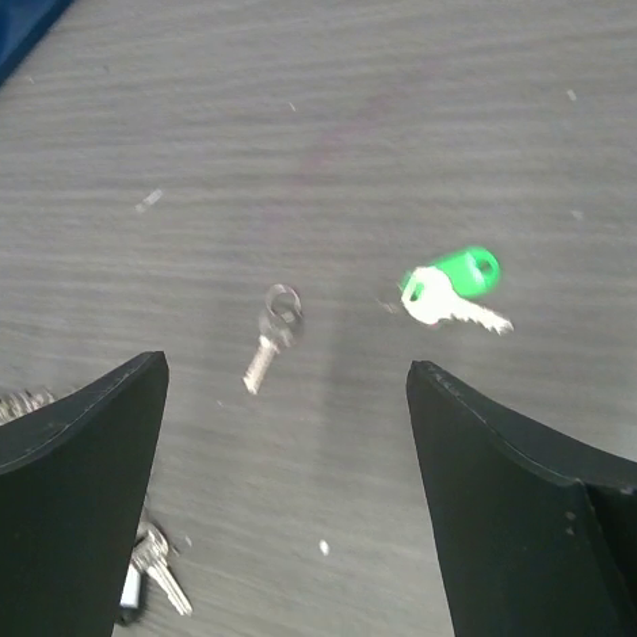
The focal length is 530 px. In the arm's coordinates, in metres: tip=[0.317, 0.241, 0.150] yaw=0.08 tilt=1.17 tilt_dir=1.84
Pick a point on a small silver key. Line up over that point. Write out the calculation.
Small silver key: pixel (281, 321)
Going straight down, the gripper lands at: (391, 408)
Offset right in the image ≈ -0.059 m
Offset up in the image ≈ 0.049 m
Image right, in the arm's axes = (cos(yaw), sin(yaw)) = (cos(0.08), sin(0.08)) = (0.997, 0.080)
Image up, in the arm's axes = (-sin(yaw), cos(yaw)) = (-0.080, 0.997)
Move = offset right * image right + offset up * image up = -0.059 * (0.997, 0.080) + 0.049 * (-0.080, 0.997) = (-0.063, 0.044) m
New position = tip + move = (0.317, 0.241) + (-0.063, 0.044) = (0.254, 0.285) m
Length of the move = sqrt((-0.063)^2 + 0.044^2) = 0.077 m
Lined up to begin with (within 0.02 m)? 0.077 >= 0.02, so no
